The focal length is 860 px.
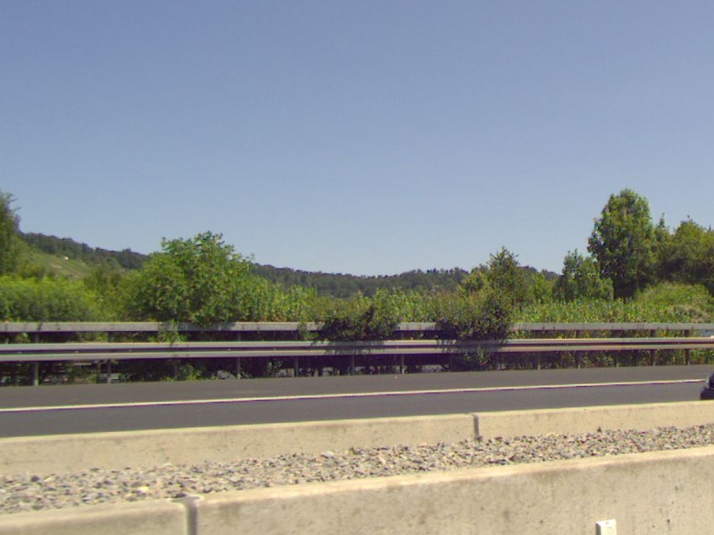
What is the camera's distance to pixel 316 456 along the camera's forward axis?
5.24m

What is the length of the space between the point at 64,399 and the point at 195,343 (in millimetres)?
5128

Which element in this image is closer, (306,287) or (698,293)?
(306,287)

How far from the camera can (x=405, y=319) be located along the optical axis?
2071cm

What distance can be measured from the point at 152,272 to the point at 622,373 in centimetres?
1038

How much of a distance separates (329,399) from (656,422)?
7.57 metres

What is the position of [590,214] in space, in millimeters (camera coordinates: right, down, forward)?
(18620, -4063, 66786)

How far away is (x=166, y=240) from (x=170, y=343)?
243 cm

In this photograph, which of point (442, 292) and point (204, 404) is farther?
point (442, 292)

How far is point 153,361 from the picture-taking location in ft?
62.2

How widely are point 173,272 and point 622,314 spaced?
12852 millimetres

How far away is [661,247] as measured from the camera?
211 feet

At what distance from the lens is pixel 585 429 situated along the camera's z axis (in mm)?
6220

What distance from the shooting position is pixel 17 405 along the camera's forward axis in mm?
12681

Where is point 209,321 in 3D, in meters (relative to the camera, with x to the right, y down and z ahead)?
(-3.08, 1.11, 18.81)

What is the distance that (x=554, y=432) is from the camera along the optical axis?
6004mm

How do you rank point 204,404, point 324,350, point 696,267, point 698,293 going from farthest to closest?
1. point 696,267
2. point 698,293
3. point 324,350
4. point 204,404

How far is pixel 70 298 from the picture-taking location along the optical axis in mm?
18094

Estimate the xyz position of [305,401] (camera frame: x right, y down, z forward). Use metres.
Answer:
(-0.77, 2.00, 13.42)

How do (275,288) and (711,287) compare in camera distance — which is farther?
(711,287)

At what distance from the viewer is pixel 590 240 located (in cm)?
6714

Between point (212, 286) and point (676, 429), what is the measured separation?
46.9ft

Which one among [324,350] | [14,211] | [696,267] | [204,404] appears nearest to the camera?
[204,404]
